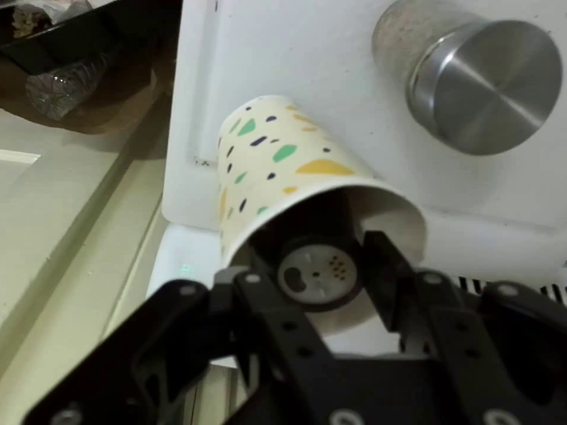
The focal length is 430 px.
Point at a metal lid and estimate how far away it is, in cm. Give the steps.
Pixel: (485, 80)
Edge pixels: (438, 42), (541, 124)
Span in pixels = √((541 - 438)² + (124 - 42)²) = 132 px
True span ≈ 4.4 cm
Depth = focal length × true span / span in pixels = 430 × 4.4 / 132 = 14.3 cm
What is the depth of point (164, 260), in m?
0.307
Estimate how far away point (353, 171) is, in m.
0.160
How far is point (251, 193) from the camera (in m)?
0.172
